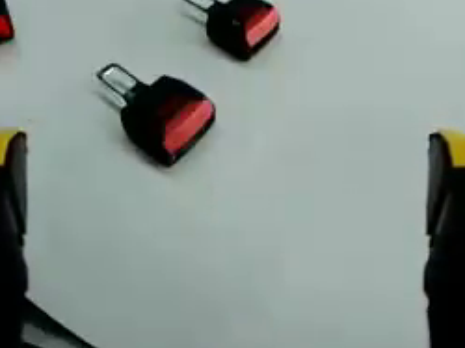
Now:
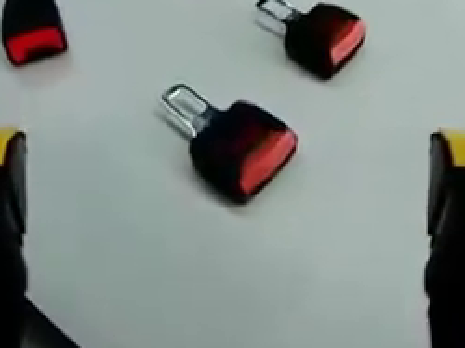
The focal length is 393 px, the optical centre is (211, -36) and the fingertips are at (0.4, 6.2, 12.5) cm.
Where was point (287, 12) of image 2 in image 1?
[209, 2]
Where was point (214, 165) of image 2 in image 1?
[144, 133]
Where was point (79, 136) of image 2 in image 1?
[24, 112]
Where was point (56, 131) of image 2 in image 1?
[5, 108]
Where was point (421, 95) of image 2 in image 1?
[339, 79]
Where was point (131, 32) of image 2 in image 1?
[72, 23]
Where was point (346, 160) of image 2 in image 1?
[266, 132]
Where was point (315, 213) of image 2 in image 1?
[237, 177]
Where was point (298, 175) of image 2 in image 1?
[218, 142]
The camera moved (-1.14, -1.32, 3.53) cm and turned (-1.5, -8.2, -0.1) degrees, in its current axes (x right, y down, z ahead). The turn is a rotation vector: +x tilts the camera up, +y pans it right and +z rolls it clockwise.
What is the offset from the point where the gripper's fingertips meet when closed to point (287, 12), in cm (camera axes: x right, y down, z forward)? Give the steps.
Match in image 1: (209, 2)
Lens distortion: too large to triangulate
Depth: about 31.4 cm
Right of the camera = (x - centre x) * depth / focal length = (287 - 211) * 31.4 / 393 = 6.1 cm
Down from the camera = (y - centre y) * depth / focal length = (12 - (-36)) * 31.4 / 393 = 3.8 cm
From the fingertips = (right, down, depth) - fingertips = (6.1, 3.8, 31.4) - (0.4, 6.2, 12.5) = (5.7, -2.4, 18.9) cm
Would closing now pinch that exact spot? no
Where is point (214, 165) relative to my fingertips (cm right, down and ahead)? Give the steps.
Match in image 1: (144, 133)
Lens distortion: too large to triangulate
Depth: about 19.2 cm
Right of the camera: about 0.2 cm
Down from the camera: about 10.8 cm
From the fingertips = (right, down, depth) - fingertips = (0.2, 10.8, 19.2) - (0.4, 6.2, 12.5) = (-0.2, 4.6, 6.7) cm
Would closing now pinch that exact spot? no
